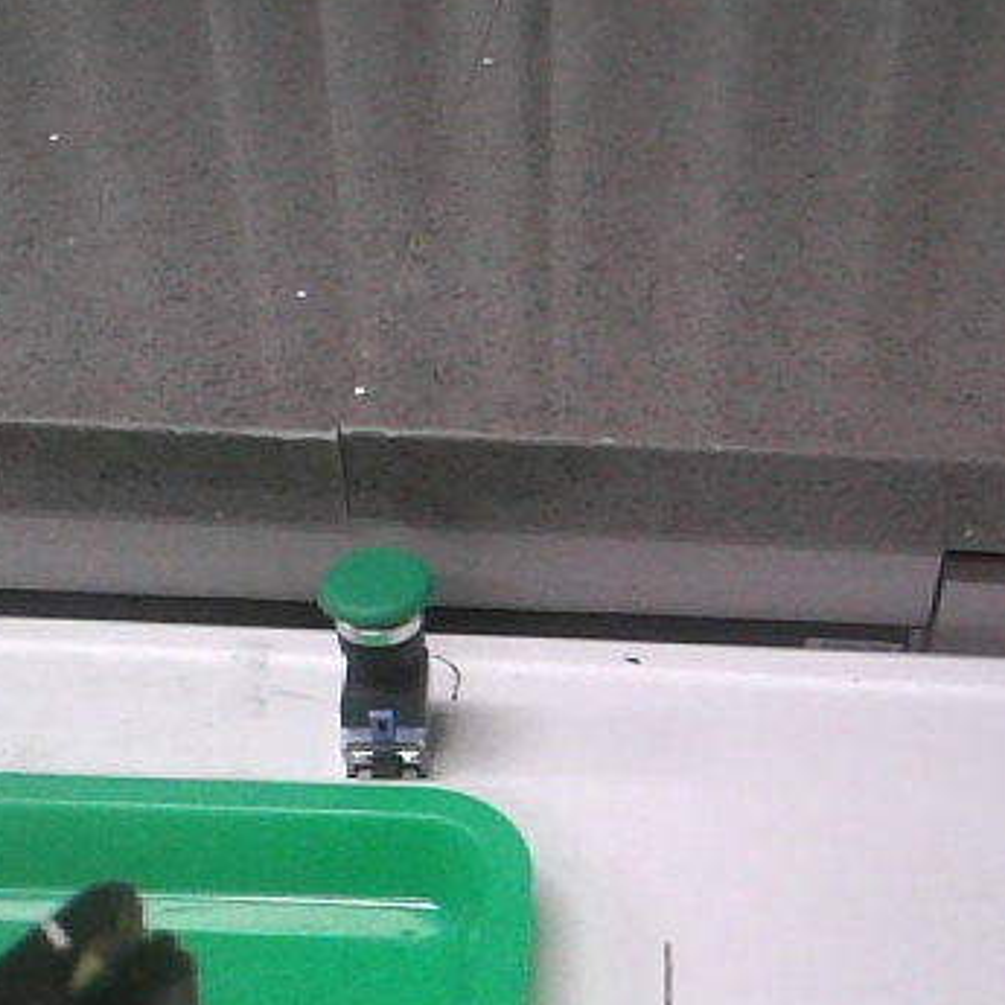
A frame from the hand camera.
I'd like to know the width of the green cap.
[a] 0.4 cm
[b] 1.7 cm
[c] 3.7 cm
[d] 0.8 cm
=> [c]
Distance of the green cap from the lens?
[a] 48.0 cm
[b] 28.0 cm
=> [a]
